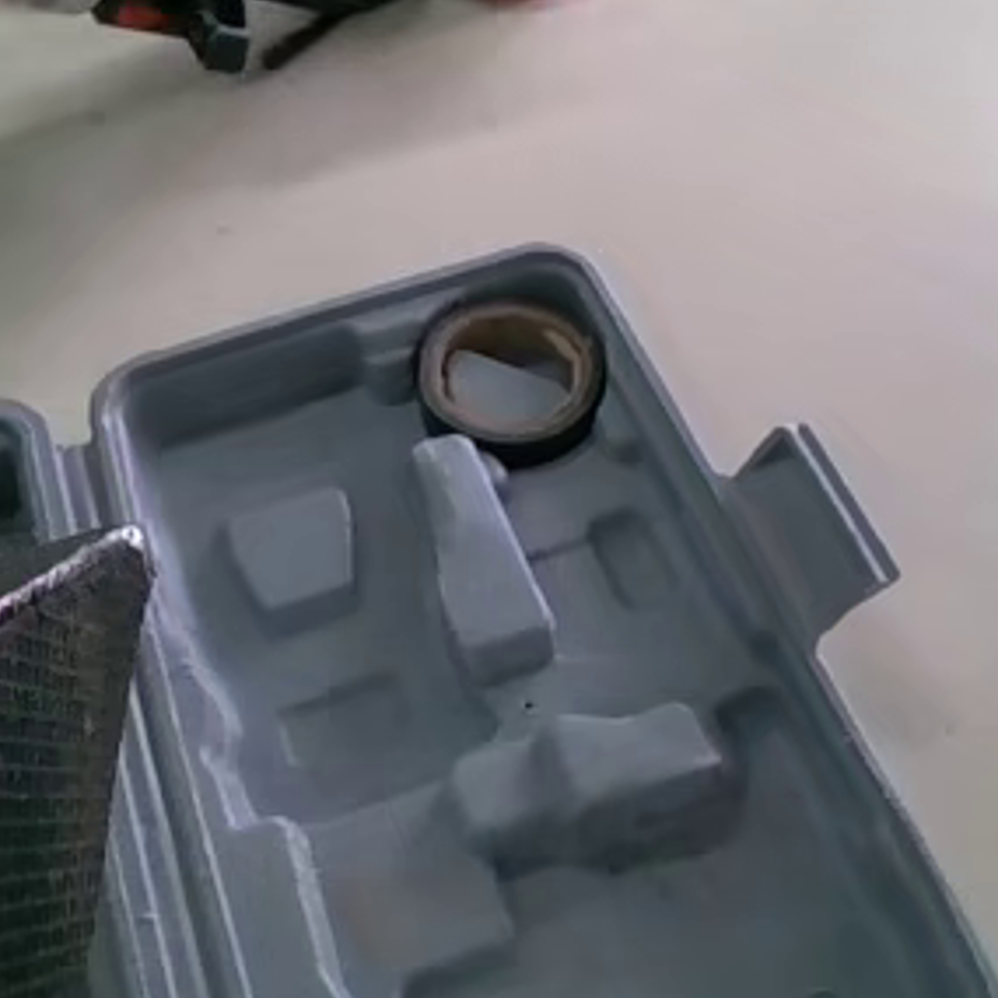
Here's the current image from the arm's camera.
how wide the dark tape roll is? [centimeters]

About 4.1 centimeters.

